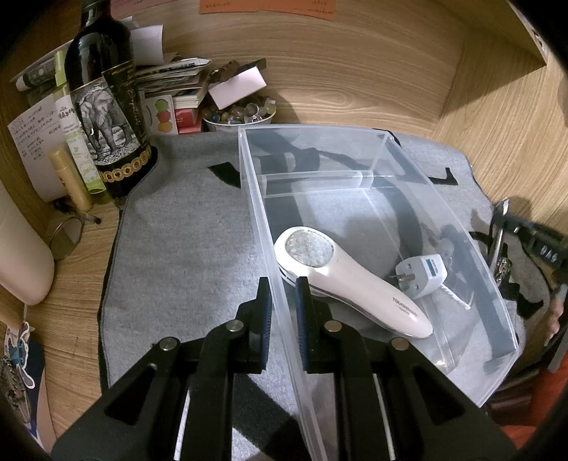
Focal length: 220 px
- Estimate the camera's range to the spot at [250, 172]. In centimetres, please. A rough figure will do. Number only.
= 14
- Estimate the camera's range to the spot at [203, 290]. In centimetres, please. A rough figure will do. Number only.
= 16
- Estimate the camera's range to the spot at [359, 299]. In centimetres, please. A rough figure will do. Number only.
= 14
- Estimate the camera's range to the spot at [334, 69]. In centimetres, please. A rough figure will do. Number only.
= 30
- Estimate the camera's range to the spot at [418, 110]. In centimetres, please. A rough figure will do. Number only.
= 37
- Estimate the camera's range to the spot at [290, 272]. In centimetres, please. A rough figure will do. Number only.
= 14
